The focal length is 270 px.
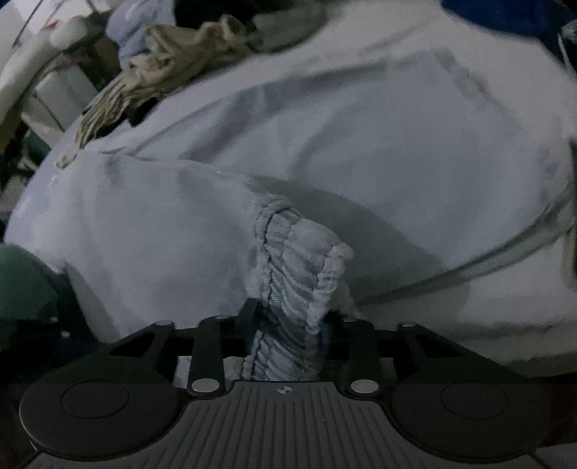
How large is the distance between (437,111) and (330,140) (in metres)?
0.121

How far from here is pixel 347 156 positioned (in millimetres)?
219

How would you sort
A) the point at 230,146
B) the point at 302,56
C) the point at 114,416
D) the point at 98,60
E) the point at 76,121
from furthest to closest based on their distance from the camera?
the point at 98,60
the point at 76,121
the point at 302,56
the point at 230,146
the point at 114,416

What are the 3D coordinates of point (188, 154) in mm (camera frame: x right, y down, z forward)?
(-113, -102, 288)

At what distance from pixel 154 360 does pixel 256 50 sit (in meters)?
0.508

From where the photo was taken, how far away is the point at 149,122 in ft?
1.291

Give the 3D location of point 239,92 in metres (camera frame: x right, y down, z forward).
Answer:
(-0.059, -0.197, 0.311)

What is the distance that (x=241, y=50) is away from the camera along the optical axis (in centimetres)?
39.7

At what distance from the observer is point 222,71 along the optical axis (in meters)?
0.395

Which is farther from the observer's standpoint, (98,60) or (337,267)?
(98,60)

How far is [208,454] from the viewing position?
0.117 feet

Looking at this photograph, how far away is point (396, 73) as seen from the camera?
0.258m

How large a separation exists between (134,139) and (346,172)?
371 mm

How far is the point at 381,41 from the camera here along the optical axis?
1.016 feet

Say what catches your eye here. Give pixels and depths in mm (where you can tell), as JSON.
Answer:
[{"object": "ribbed cuff", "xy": [299, 267]}, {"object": "pale blue sweatshirt", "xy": [360, 144], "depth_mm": 222}, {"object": "beige crumpled garment", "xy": [162, 68], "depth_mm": 373}]

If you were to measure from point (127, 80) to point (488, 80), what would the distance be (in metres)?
0.667

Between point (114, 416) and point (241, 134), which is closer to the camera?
point (114, 416)

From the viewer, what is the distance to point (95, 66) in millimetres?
1011
